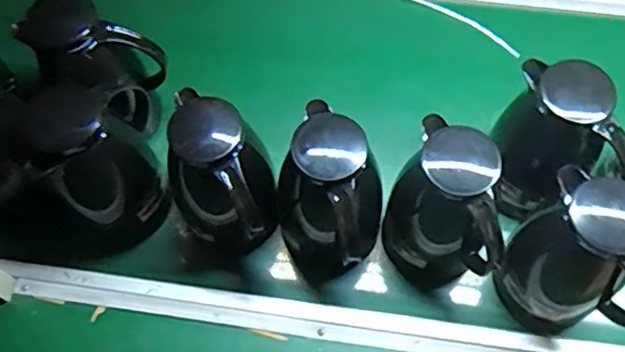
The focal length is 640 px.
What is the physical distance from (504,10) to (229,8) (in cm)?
45.1

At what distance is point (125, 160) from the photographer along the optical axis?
72.9 centimetres

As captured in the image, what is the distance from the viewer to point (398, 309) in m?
0.820

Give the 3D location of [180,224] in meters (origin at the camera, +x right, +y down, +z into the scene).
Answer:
(-0.177, 0.065, 0.855)

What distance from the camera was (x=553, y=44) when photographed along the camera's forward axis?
3.215 feet

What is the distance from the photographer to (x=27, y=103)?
0.756 m

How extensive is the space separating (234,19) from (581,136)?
2.008ft

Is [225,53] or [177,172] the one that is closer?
[177,172]

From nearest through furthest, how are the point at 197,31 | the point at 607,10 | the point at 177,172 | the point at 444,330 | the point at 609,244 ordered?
the point at 609,244 → the point at 177,172 → the point at 444,330 → the point at 607,10 → the point at 197,31

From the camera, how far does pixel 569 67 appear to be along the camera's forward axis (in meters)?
0.677

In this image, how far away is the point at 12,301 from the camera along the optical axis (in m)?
0.808

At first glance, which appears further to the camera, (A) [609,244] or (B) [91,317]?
(B) [91,317]

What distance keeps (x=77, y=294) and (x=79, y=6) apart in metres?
0.354

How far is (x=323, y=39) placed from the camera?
104.5 cm

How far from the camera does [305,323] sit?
0.778 meters

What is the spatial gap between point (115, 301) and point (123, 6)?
0.535 meters

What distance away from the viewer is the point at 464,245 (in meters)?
0.719

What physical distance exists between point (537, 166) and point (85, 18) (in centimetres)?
56.2

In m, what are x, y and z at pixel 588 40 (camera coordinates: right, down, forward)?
(0.425, -0.209, 0.981)

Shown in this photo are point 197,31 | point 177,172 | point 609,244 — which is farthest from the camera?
point 197,31

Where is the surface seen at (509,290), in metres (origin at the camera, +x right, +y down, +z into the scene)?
(0.235, 0.136, 0.758)

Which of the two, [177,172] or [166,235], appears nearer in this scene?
[177,172]

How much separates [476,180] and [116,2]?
28.64 inches
